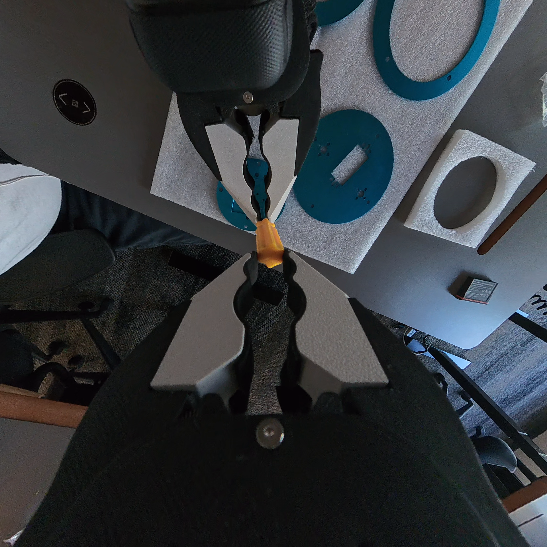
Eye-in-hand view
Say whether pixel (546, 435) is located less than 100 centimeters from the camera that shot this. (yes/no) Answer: no
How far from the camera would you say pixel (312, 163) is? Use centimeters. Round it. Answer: 26
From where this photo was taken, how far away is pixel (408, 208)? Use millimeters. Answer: 303
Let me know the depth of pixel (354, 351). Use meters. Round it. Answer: 0.07
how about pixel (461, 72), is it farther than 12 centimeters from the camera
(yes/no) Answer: yes
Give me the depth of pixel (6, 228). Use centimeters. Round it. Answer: 27
